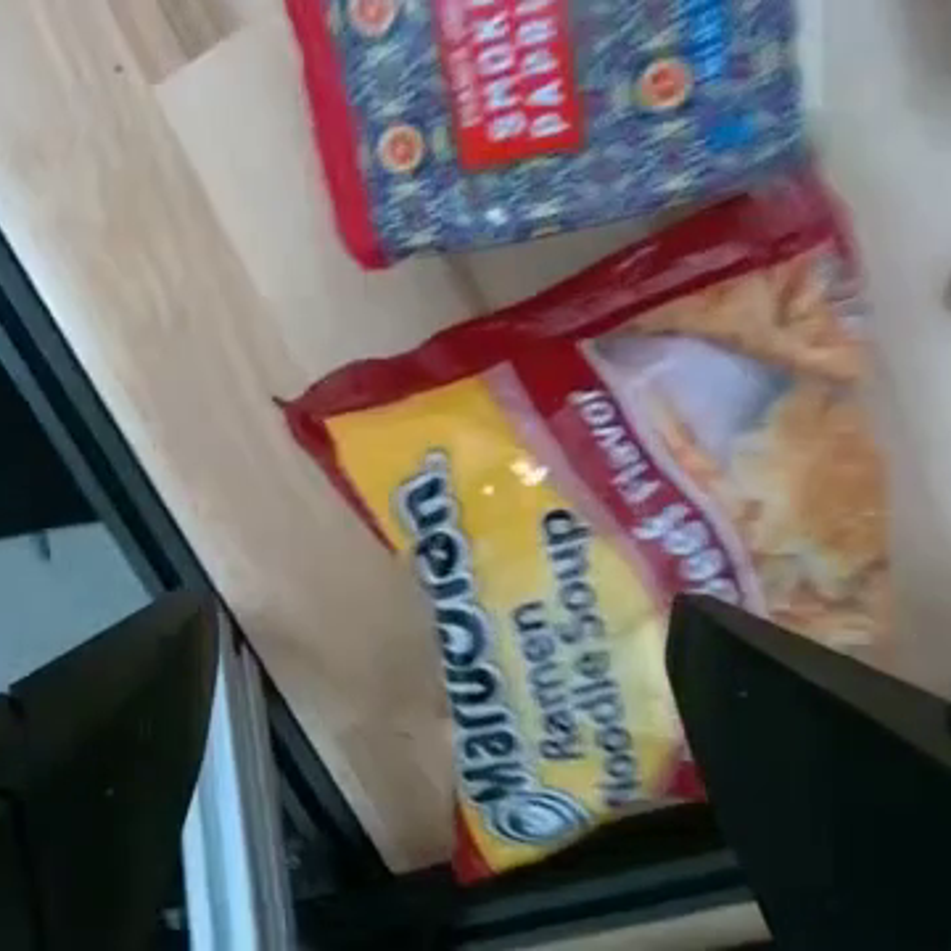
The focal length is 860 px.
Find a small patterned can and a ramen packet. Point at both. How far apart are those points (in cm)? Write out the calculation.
Small patterned can: pixel (529, 117), depth ≈ 14.3 cm
Ramen packet: pixel (606, 458), depth ≈ 15.6 cm
Offset in the image plane ≈ 5.9 cm
Depth offset = 15.6 − 14.3 = 1.3 cm
Total distance = √(offset in the image plane² + depth offset²) = √(5.9² + 1.3²) = 6.0 cm
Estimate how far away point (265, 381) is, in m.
0.22
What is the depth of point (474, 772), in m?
0.18
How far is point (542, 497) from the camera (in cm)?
15.7
